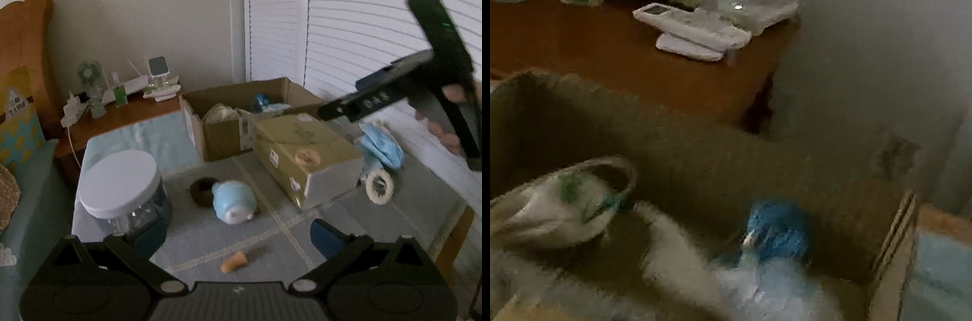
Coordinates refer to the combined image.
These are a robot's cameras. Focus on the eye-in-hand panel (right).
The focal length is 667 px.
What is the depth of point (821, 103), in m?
0.976
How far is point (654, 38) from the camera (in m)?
0.723
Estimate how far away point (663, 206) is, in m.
0.368
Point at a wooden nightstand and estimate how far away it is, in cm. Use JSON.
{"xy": [572, 41], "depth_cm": 68.4}
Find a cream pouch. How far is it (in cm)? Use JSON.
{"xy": [554, 210], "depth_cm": 29.0}
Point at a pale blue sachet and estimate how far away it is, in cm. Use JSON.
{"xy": [785, 299], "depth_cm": 30.2}
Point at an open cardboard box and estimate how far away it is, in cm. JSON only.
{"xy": [643, 139], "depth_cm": 35.3}
